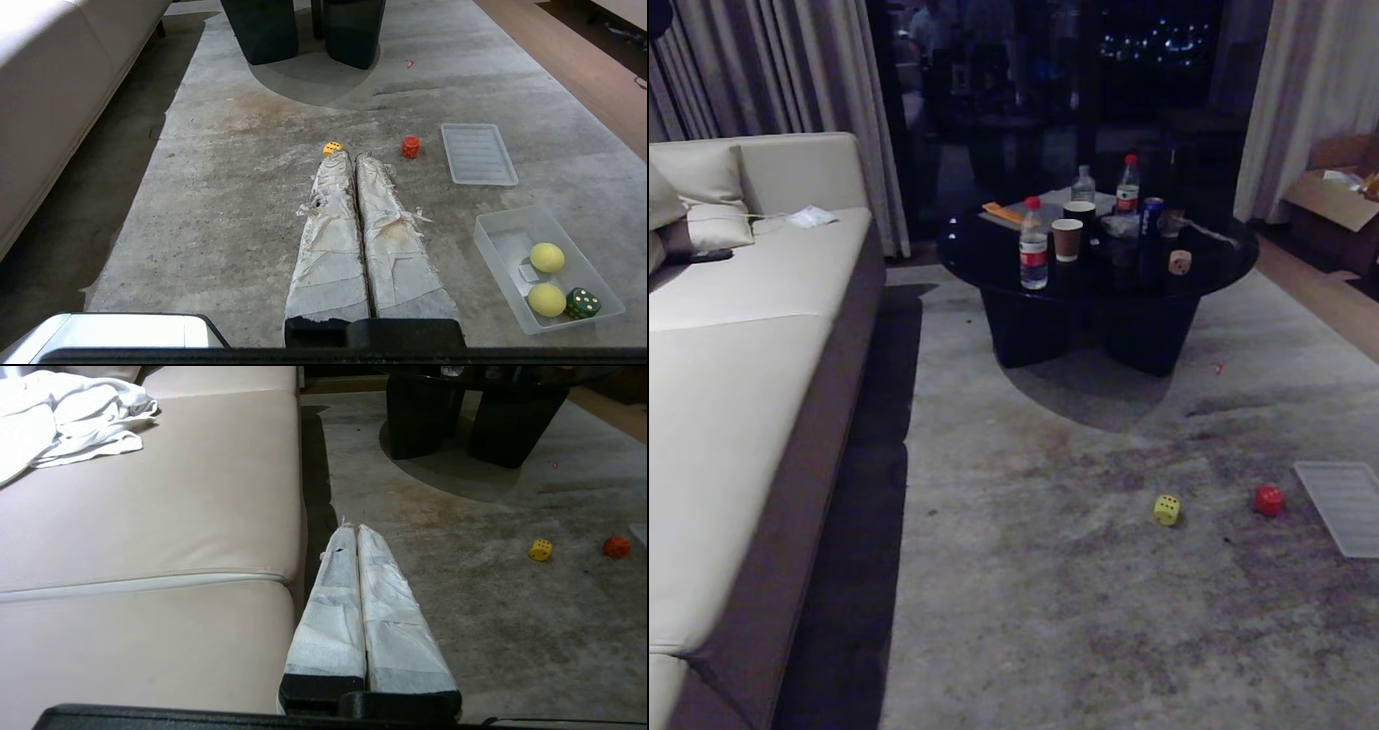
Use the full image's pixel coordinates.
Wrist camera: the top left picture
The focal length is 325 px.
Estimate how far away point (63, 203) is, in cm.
97.8
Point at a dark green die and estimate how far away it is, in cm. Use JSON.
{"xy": [583, 303], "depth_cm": 64.4}
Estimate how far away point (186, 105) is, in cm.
128.7
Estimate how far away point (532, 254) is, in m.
0.74
